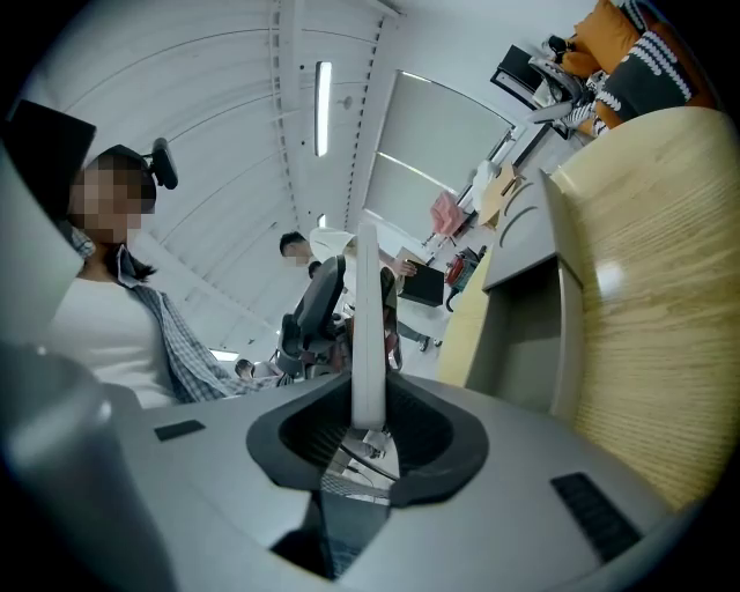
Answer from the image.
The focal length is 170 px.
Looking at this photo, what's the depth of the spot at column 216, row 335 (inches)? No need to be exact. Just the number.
96

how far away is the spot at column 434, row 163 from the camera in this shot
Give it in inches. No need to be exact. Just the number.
117

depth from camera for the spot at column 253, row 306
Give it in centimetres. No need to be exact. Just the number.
324

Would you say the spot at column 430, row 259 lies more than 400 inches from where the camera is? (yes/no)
no

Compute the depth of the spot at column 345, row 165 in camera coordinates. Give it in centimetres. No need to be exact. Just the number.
337

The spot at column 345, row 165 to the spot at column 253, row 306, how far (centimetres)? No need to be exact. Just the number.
361

